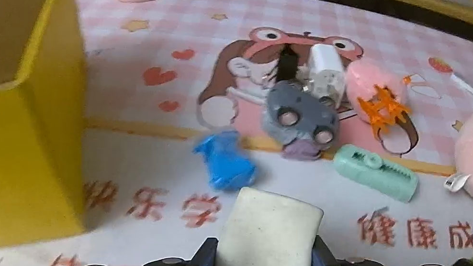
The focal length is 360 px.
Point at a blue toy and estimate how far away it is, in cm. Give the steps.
Location: (225, 163)
Endpoints: (207, 171), (246, 152)
Span in pixels = sqrt((246 - 207)**2 + (171 - 152)**2) = 43 px
True span ~ 3.2 cm
Depth = focal length * true span / span in pixels = 360 * 3.2 / 43 = 26.8 cm
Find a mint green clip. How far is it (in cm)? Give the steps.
Location: (376, 173)
Endpoints: (334, 154), (416, 190)
Span in pixels = sqrt((416 - 334)**2 + (190 - 154)**2) = 90 px
True span ~ 7.2 cm
Depth = focal length * true span / span in pixels = 360 * 7.2 / 90 = 28.8 cm
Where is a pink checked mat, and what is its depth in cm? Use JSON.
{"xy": [365, 33], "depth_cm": 48.7}
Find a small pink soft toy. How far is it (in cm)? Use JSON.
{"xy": [366, 77], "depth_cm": 29.9}
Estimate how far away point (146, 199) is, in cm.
24.4
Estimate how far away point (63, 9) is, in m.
0.222
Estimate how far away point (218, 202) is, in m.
0.252
